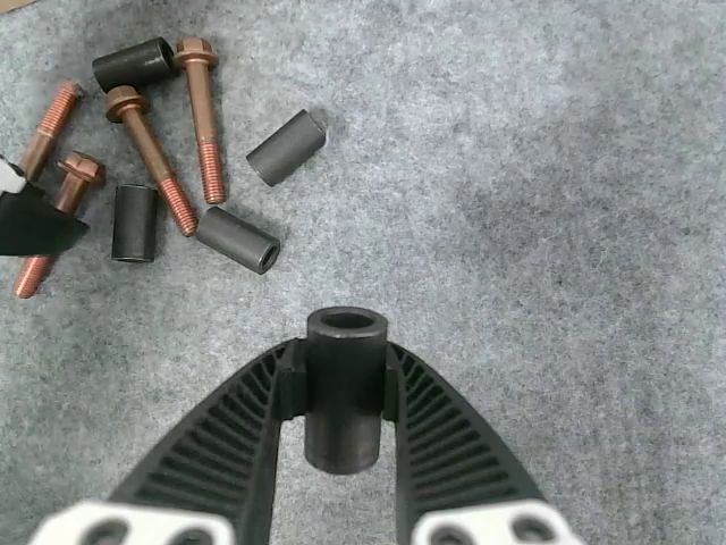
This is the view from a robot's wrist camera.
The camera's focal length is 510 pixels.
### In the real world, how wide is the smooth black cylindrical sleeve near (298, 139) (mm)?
around 17 mm

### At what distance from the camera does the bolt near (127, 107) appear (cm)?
around 23.7 cm

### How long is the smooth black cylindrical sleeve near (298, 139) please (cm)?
around 3.4 cm

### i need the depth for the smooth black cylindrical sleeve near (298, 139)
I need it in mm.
around 224 mm

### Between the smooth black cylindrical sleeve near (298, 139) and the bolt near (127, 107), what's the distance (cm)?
around 8.3 cm

